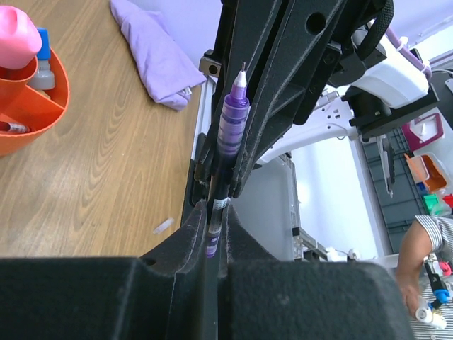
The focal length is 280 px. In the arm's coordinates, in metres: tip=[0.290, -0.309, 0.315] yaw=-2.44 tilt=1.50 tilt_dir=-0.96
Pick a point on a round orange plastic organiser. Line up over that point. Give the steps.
Round orange plastic organiser: at (25, 106)
Where the gripper would land: (9, 281)
Offset right in the picture ≈ -0.072 m (as if seen from straight overhead; perspective puts the point's pixel right of the landing spot)
Offset up in the picture ≈ 0.166 m
Picture right, in the arm's axes = (cos(yaw), sin(yaw)) = (cos(-2.44), sin(-2.44)) = (-0.764, -0.645)
Picture up, in the arm's axes = (-sin(yaw), cos(yaw)) = (0.645, -0.764)
Move = offset right * picture right + offset up * picture up = -0.072 * (-0.764, -0.645) + 0.166 * (0.645, -0.764) = (0.162, -0.080) m
New position = tip + move = (0.290, -0.309) + (0.162, -0.080) = (0.452, -0.389) m
Length of the move = sqrt(0.162^2 + (-0.080)^2) = 0.181 m
Lined up already (within 0.02 m)? 0.181 >= 0.02, so no
